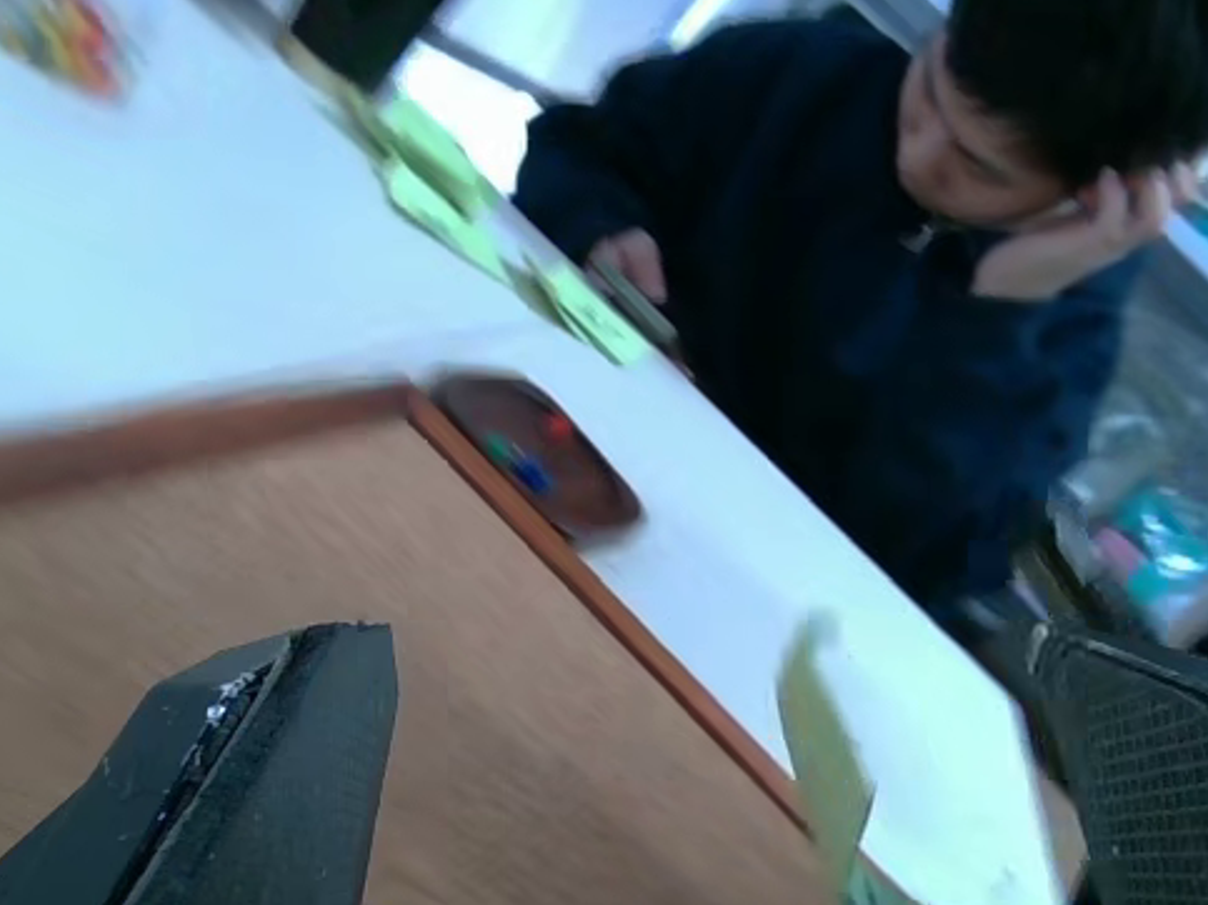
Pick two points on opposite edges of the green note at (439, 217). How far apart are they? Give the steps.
True size ≈ 8.7 cm
Edges: (381, 169), (506, 273)
Size in the image = √((506 - 381)² + (273 - 169)²) = 163 px
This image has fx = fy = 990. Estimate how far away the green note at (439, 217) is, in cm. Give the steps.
Distance from the camera = focal length × true size / size in the image = 990 × 8.7 / 163 = 52.8 cm
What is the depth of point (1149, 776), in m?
0.083
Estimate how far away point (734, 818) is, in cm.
30.0
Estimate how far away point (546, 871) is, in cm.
22.5
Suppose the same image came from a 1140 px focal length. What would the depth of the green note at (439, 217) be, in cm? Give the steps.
Distance from the camera = focal length × true size / size in the image = 1140 × 8.7 / 163 = 60.8 cm
